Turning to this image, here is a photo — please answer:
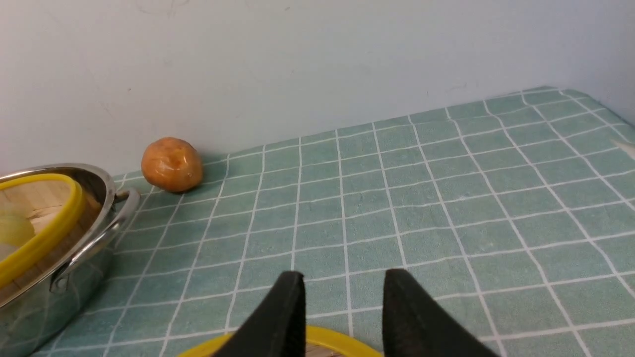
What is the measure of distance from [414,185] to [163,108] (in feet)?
1.048

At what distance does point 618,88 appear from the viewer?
0.559 meters

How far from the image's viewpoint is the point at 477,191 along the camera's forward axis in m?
0.418

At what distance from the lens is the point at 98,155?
59.1cm

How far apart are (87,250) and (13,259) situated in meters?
0.049

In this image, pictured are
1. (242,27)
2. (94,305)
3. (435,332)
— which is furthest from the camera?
(242,27)

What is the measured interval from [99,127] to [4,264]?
28.9 cm

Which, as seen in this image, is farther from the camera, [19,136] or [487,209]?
[19,136]

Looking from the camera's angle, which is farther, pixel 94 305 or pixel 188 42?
pixel 188 42

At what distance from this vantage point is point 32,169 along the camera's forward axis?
454 millimetres

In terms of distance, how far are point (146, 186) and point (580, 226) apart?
0.469m

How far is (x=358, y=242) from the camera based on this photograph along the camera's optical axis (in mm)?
390

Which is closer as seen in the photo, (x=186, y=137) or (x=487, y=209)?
(x=487, y=209)

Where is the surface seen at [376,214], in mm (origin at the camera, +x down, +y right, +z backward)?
(30, 55, -417)

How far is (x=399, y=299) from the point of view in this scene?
9.5 centimetres

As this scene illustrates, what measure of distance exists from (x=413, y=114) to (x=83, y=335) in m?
0.428

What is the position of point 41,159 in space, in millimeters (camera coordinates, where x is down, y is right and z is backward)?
(-31, -360, -591)

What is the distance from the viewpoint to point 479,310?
307 millimetres

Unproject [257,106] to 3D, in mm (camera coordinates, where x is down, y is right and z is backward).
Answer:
(-94, -73, -556)

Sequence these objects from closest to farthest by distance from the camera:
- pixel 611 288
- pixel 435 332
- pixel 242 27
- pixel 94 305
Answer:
pixel 435 332 → pixel 611 288 → pixel 94 305 → pixel 242 27

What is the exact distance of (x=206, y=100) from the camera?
1.801ft

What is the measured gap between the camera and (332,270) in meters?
0.367
